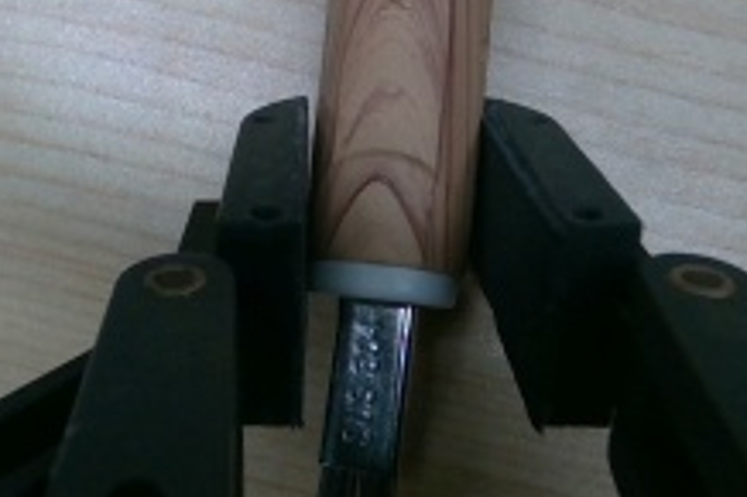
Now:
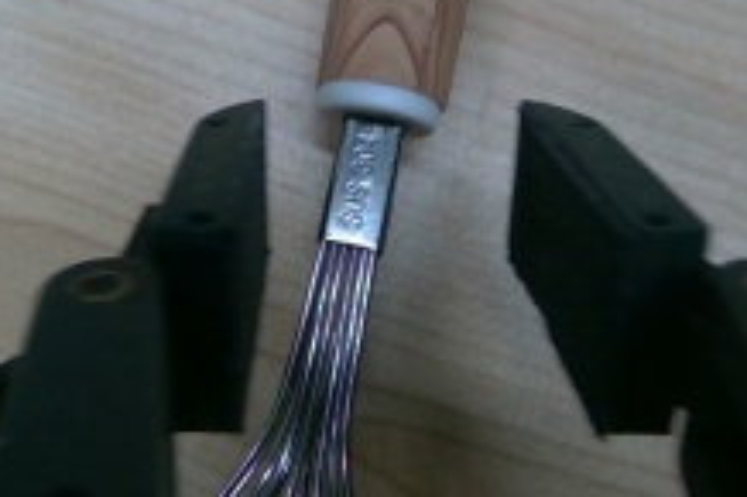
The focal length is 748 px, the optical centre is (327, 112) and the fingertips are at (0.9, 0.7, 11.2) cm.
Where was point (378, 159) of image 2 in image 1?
[386, 347]
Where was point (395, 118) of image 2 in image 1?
[400, 301]
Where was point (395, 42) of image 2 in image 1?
[390, 208]
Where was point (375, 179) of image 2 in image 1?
[384, 373]
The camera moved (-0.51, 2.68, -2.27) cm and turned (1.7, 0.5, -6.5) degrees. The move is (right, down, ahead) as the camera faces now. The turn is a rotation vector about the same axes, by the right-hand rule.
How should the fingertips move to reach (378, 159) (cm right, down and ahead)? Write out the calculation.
In image 1: (386, 347)
Lens distortion: small
With the camera's turn undone = (386, 347) rotated by (-1.7, -0.5, 6.5) degrees = (352, 376)
Shift in y = 376 − 159 = 217 px
Pixels from centre = 376 − 112 = 264 px
Depth = (focal length × move down − pixels from centre × move ahead) / shift = (748 × 2.68 − 264 × (-2.27)) / 217 = (2004.64 − (-599.28)) / 217 = 2603.92 / 217 = 12.0 cm
Right of the camera = (x − centre x) × depth / focal length = (378 − 327) × 12.0 / 748 = 0.8 cm
Down from the camera = (y − centre y) × depth / focal length = (159 − 112) × 12.0 / 748 = 0.8 cm
From the fingertips = (right, down, depth) − fingertips = (0.8, 0.8, 12.0) − (0.9, 0.7, 11.2) = (-0.1, 0.1, 0.8) cm
Would the fingertips close on that exact spot? maybe
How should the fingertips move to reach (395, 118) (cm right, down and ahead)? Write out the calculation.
In image 1: (400, 301)
Lens distortion: small
With the camera's turn undone = (400, 301) rotated by (-1.7, -0.5, 6.5) degrees = (371, 331)
Shift in y = 331 − 118 = 213 px
Pixels from centre = 331 − 112 = 219 px
Depth = (focal length × move down − pixels from centre × move ahead) / shift = (748 × 2.68 − 219 × (-2.27)) / 213 = (2004.64 − (-497.13)) / 213 = 2501.77 / 213 = 11.7 cm
Right of the camera = (x − centre x) × depth / focal length = (395 − 327) × 11.7 / 748 = 1.1 cm
Down from the camera = (y − centre y) × depth / focal length = (118 − 112) × 11.7 / 748 = 0.1 cm
From the fingertips = (right, down, depth) − fingertips = (1.1, 0.1, 11.7) − (0.9, 0.7, 11.2) = (0.2, -0.6, 0.5) cm
Would the fingertips close on that exact spot? maybe
